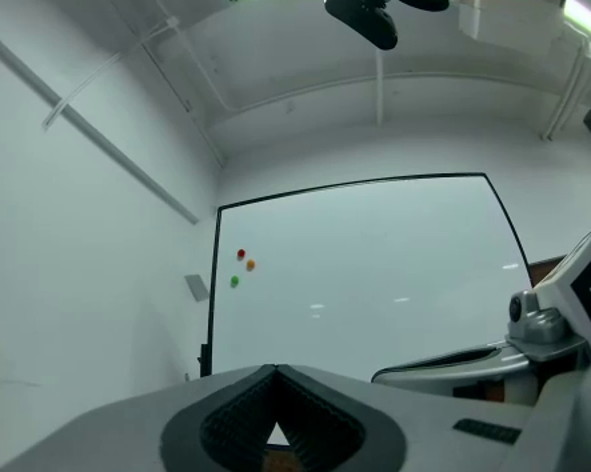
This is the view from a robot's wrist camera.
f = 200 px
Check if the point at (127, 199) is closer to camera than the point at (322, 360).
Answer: no
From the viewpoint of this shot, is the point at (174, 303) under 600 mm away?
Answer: no
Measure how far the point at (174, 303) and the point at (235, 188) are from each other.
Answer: 1208 mm
